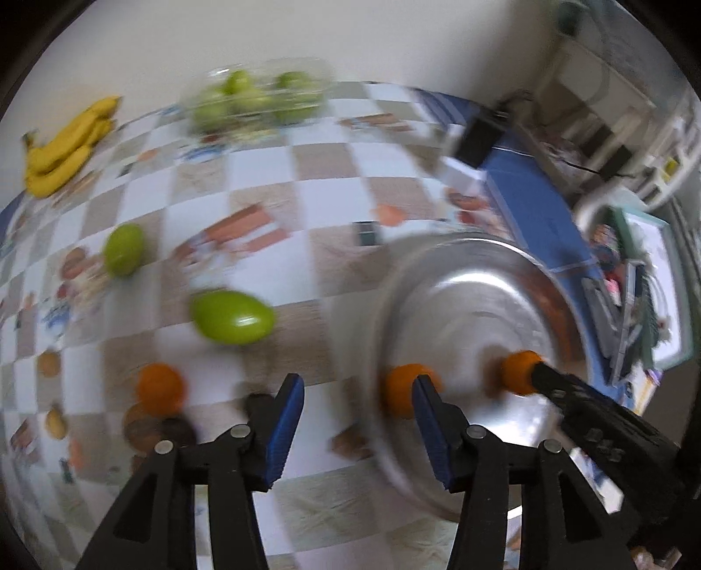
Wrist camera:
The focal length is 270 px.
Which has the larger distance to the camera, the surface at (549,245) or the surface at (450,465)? the surface at (549,245)
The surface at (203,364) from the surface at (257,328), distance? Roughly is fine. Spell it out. six centimetres
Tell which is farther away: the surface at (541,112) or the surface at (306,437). the surface at (541,112)
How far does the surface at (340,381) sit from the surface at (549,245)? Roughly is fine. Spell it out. thirty-one centimetres
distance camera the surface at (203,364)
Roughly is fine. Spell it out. seventeen centimetres
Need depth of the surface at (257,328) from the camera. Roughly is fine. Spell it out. sixteen centimetres
